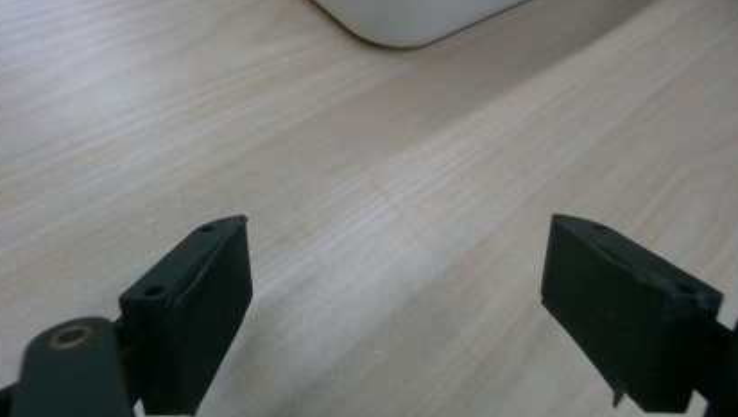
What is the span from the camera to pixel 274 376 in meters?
0.11

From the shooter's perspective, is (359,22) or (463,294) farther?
(359,22)

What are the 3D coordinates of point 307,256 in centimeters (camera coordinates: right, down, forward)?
(-2.0, 1.6, 12.8)

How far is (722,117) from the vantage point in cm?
20.0

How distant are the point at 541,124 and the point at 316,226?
4.52 inches

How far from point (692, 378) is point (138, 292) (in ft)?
0.30

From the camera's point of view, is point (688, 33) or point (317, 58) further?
point (688, 33)

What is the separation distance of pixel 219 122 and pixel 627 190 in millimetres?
170

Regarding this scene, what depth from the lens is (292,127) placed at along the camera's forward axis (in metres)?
0.15

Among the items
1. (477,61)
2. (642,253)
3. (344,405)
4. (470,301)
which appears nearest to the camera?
(642,253)

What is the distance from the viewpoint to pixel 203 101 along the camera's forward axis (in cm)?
15.6

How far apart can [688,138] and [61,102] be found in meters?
0.27

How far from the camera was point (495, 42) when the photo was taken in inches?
8.04

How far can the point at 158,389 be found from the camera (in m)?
0.07

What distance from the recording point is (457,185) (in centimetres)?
15.2

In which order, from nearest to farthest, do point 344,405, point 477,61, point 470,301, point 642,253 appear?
point 642,253 < point 344,405 < point 470,301 < point 477,61

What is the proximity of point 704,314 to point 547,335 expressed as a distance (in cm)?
7.1

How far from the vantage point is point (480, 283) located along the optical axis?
0.434 feet

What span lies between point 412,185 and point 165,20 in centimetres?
13.9

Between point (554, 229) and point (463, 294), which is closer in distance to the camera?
point (554, 229)

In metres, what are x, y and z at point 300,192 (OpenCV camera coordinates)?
(-0.025, -0.006, 0.140)

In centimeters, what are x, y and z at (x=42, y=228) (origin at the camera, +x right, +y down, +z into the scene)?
(-10.3, 0.6, 12.1)

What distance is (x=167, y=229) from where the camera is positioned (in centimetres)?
12.6
